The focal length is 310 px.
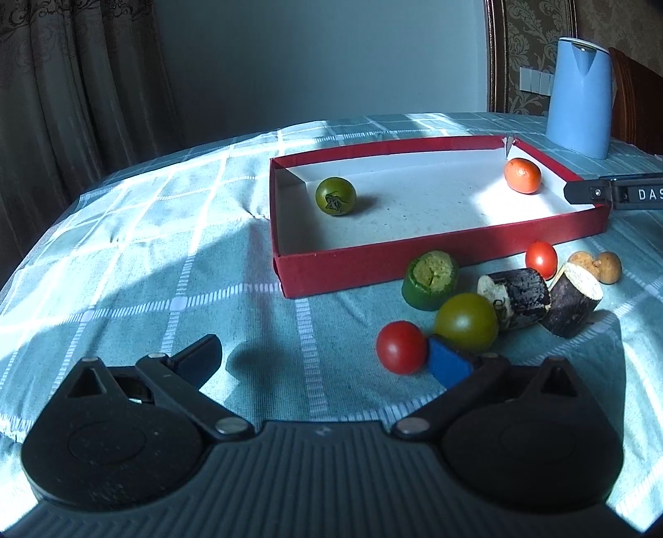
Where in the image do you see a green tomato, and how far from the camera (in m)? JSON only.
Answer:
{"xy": [335, 196], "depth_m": 0.246}

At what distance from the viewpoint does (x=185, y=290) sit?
0.212 meters

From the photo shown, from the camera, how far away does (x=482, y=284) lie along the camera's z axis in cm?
16.0

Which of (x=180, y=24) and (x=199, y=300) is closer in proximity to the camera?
(x=199, y=300)

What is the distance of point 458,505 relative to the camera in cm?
3.6

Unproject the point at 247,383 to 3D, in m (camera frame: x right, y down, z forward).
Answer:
(-0.039, 0.062, 0.146)

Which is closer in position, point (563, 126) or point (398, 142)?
point (398, 142)

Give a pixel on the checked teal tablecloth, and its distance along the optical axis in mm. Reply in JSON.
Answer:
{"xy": [165, 257], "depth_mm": 250}

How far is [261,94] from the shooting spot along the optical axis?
1.032m

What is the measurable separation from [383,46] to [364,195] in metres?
0.926

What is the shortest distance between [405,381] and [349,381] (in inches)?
1.09

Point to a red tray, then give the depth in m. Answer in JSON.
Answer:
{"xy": [442, 238], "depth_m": 0.176}

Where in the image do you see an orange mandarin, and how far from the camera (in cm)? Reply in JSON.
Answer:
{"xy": [522, 175], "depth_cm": 26.6}

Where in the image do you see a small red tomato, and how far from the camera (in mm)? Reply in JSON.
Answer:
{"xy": [541, 260], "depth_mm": 174}

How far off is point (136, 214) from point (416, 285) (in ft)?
1.105

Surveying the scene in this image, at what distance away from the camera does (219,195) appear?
33.5 centimetres

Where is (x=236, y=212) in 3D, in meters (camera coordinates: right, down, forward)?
(-0.085, -0.050, 0.297)

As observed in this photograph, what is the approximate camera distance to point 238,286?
207mm

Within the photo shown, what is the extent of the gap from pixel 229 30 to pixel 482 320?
122.9 cm

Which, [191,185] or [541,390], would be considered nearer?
[541,390]

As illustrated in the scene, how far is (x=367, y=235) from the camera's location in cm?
24.1

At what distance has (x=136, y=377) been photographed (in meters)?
0.084
